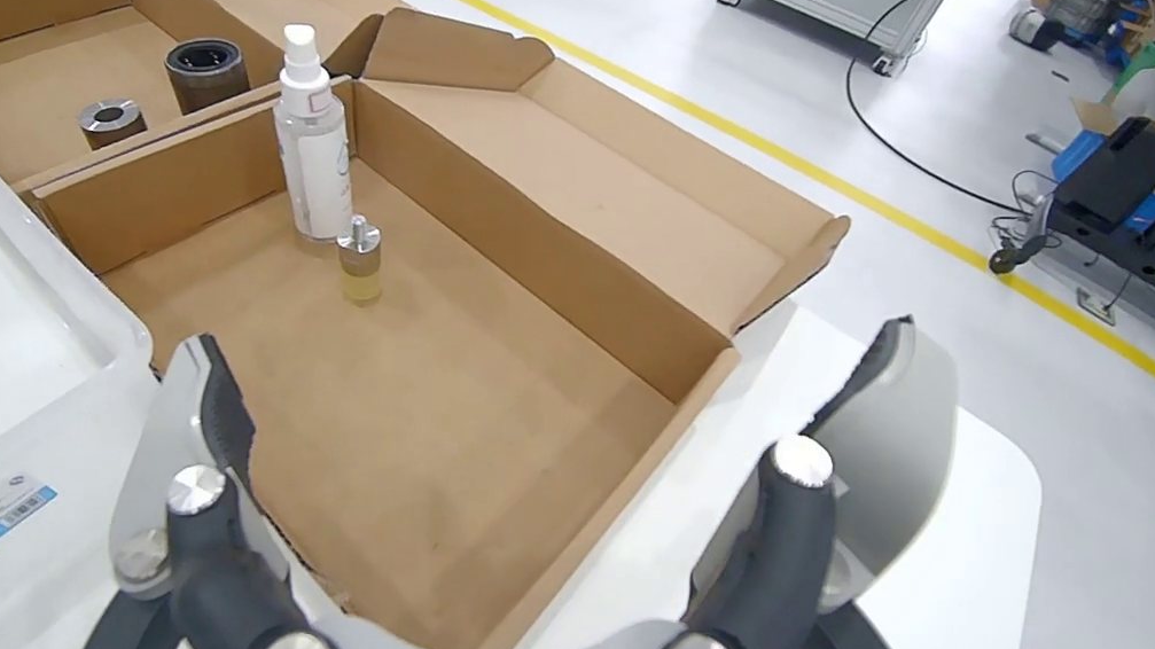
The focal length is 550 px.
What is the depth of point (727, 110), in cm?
193.0
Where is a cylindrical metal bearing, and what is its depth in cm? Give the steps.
Location: (208, 71)
Edge pixels: (171, 82), (243, 58)
Size in pixels = sqrt((243 - 171)^2 + (82 - 58)^2) = 76 px
Physical size: about 5.1 cm
Distance = focal length * physical size / size in pixels = 550 * 5.1 / 76 = 36.9 cm
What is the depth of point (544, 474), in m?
0.298
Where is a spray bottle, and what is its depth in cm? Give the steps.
Location: (310, 118)
Edge pixels: (277, 136), (346, 129)
Size in pixels = sqrt((346 - 277)^2 + (136 - 129)^2) = 69 px
Physical size: about 3.9 cm
Distance = focal length * physical size / size in pixels = 550 * 3.9 / 69 = 31.1 cm
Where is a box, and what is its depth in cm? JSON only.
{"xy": [453, 437], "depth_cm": 30.5}
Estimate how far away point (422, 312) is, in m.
0.358
